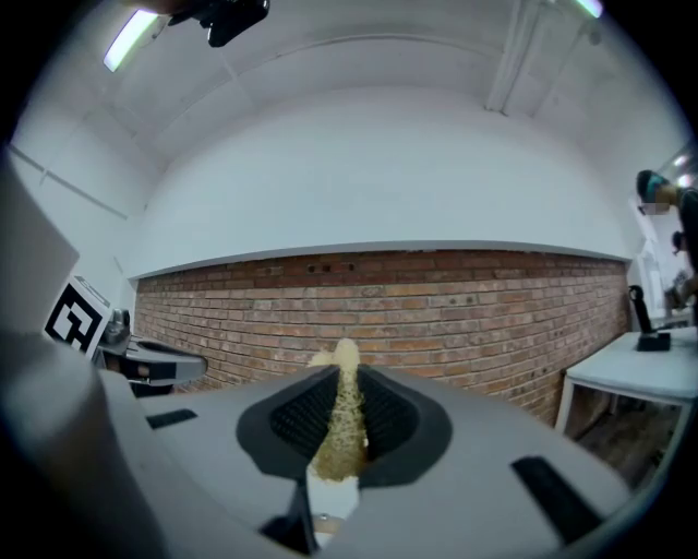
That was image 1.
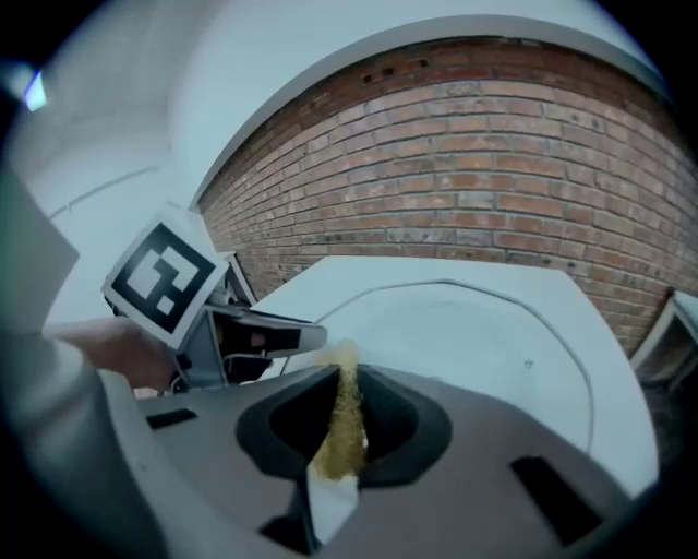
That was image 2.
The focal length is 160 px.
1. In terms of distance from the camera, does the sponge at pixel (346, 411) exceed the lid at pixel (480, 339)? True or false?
False.
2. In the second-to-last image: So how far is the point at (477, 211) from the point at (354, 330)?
75.5 cm.
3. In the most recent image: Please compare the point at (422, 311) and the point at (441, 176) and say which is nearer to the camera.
The point at (422, 311).
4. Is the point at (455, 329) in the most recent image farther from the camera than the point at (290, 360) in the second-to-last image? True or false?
False.
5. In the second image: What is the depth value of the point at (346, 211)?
64.4 cm.
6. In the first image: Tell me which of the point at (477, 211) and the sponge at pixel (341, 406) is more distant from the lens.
The point at (477, 211).
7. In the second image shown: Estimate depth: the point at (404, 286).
37.1 cm.
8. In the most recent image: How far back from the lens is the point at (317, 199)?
67.7 cm.
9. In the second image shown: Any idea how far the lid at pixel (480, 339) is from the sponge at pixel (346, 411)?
22.6 cm.
